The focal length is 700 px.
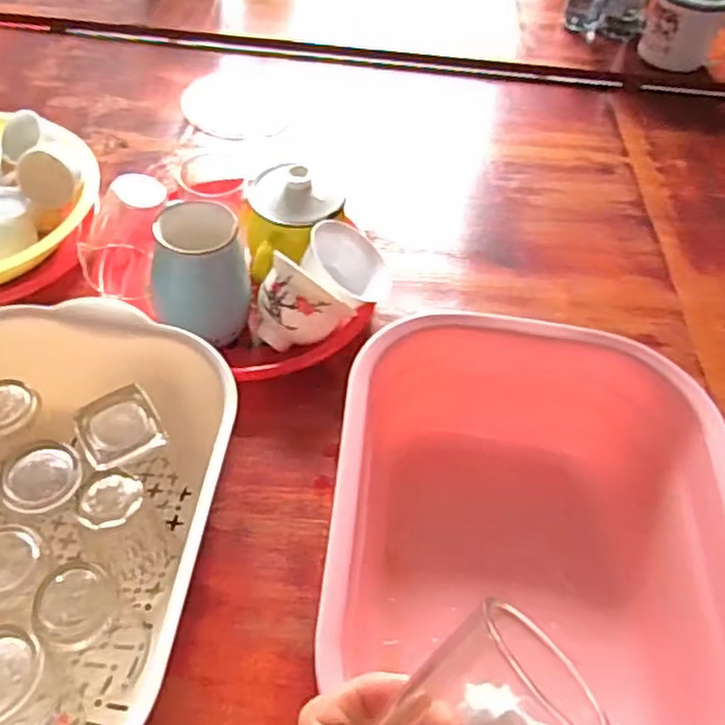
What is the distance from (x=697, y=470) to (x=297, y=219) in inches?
13.97

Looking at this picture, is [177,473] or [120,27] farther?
[120,27]

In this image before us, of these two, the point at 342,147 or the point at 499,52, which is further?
the point at 499,52

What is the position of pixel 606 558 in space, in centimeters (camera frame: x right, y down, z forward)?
(16.5, 13.2, 50.8)

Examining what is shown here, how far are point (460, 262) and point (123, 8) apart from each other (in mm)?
665

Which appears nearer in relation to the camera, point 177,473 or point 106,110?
point 177,473

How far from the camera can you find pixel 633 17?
37.83 inches

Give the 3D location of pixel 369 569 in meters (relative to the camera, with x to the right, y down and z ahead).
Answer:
(0.004, 0.137, 0.484)

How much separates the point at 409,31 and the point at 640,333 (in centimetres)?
70.7

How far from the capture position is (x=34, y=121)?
0.637 m

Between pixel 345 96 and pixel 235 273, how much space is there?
0.435 meters

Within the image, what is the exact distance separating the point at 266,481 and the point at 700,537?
284 millimetres

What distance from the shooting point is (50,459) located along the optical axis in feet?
1.458

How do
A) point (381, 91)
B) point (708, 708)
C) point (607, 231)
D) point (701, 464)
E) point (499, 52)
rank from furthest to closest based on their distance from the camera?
point (499, 52)
point (381, 91)
point (607, 231)
point (701, 464)
point (708, 708)

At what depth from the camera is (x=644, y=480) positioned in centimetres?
50.5

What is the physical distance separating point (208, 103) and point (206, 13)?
0.230m

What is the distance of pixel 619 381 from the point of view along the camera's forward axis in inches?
20.19

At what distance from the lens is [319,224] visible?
1.925ft

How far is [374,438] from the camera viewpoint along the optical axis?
503 mm

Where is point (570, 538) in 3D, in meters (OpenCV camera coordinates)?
(0.145, 0.123, 0.523)

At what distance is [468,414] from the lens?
20.66 inches

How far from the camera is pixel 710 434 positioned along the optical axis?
1.504 feet

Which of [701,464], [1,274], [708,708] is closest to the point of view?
[708,708]
